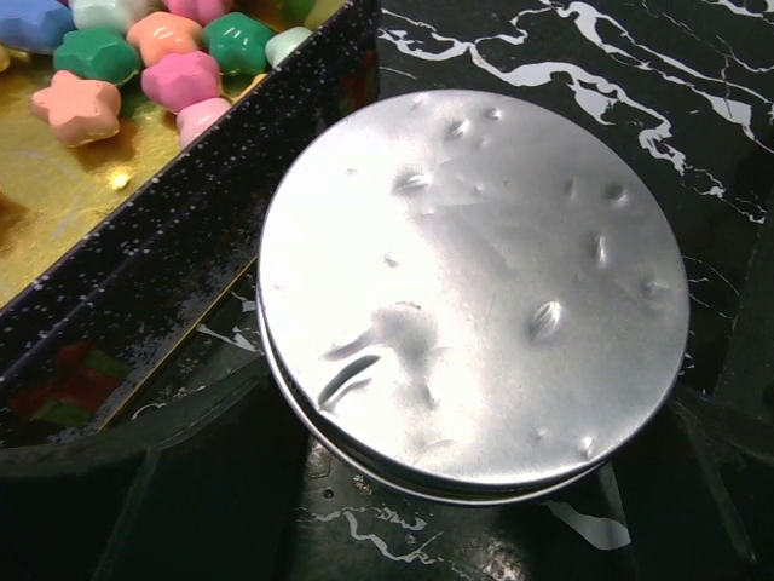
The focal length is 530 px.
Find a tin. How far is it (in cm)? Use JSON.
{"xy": [474, 279], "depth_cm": 9.2}
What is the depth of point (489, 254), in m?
0.094
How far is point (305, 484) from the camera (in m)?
0.141
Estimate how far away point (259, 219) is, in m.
0.152
